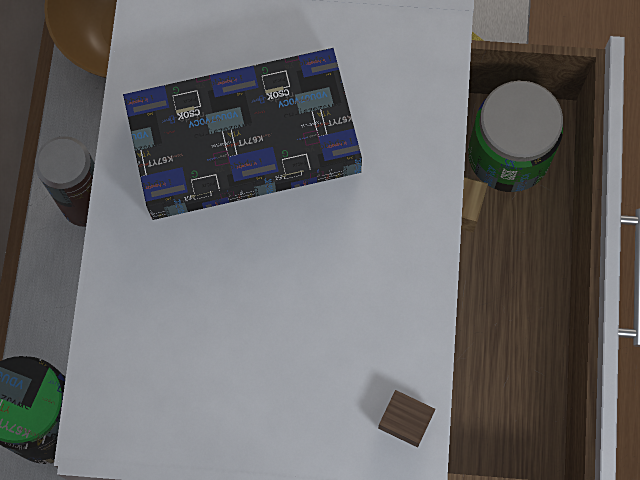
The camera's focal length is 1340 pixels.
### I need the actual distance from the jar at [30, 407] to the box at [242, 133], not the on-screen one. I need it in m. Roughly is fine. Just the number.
0.3

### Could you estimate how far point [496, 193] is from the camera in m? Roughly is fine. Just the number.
1.2

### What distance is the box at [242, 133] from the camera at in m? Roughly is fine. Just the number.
1.1

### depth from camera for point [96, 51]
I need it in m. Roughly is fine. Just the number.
1.4

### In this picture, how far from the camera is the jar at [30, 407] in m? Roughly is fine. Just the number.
1.2

